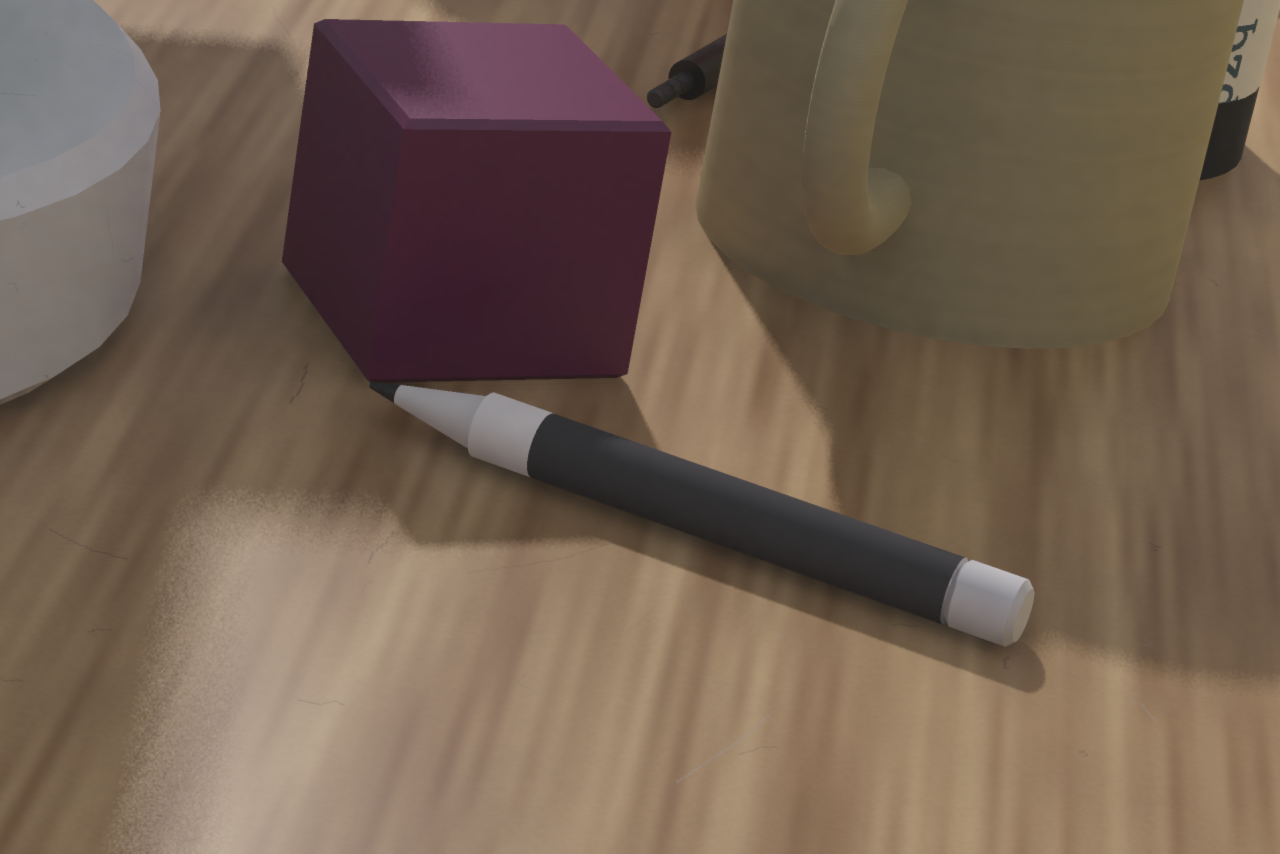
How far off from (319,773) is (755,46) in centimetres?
19.3

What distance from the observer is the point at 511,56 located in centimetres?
54.0

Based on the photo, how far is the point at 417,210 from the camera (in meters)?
0.515

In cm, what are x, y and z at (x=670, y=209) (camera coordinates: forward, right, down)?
(60.8, 0.5, -3.6)

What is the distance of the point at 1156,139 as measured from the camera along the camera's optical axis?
0.573 metres

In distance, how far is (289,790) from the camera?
0.423 m

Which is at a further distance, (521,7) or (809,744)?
(521,7)

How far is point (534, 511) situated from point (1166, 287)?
5.74 inches

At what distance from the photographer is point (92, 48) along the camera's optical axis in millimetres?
531

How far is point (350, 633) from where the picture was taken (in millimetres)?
459

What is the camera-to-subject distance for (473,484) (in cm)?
50.2

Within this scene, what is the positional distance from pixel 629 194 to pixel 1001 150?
0.068 metres

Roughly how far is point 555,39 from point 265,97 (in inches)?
3.54

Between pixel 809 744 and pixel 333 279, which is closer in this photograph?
pixel 809 744

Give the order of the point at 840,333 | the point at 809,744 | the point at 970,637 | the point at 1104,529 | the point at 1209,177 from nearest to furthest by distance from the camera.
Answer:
1. the point at 809,744
2. the point at 970,637
3. the point at 1104,529
4. the point at 840,333
5. the point at 1209,177

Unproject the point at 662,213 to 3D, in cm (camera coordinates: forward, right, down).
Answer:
(60.6, 0.4, -3.5)

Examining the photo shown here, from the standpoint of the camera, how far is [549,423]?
19.79 inches
